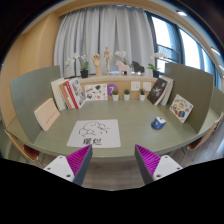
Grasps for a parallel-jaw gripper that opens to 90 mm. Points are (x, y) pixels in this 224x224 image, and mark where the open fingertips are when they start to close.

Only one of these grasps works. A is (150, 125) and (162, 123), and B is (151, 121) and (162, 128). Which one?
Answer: B

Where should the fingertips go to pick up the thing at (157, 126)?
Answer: [[153, 120], [164, 127]]

